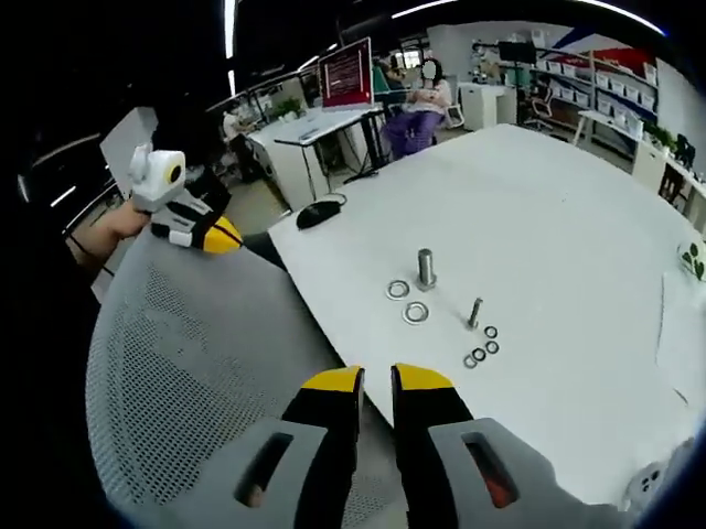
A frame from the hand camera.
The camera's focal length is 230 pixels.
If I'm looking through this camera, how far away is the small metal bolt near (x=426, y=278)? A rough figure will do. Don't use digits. thirteen inches
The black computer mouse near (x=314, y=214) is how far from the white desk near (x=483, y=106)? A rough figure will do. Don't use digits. one hundred thirty-six inches
